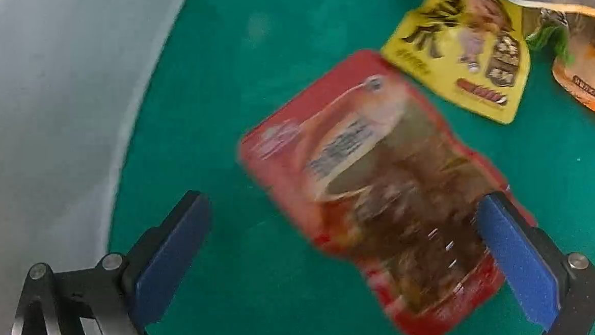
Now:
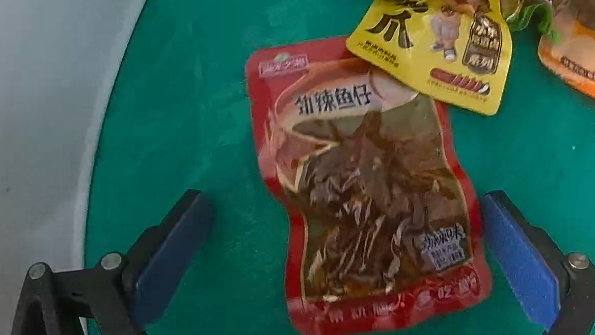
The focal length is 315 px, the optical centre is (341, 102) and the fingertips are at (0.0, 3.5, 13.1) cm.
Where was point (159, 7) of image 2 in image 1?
[203, 0]
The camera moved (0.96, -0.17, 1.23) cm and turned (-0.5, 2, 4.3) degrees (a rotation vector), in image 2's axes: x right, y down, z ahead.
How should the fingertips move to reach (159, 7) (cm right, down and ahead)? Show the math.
In image 1: (203, 0)
Lens distortion: too large to triangulate
Estimated depth ≈ 14.4 cm
Right of the camera ≈ -9.8 cm
Down from the camera ≈ -5.1 cm
From the fingertips = (right, down, depth) − fingertips = (-9.8, -5.1, 14.4) − (0.0, 3.5, 13.1) = (-9.8, -8.6, 1.3) cm
Between the fingers? no
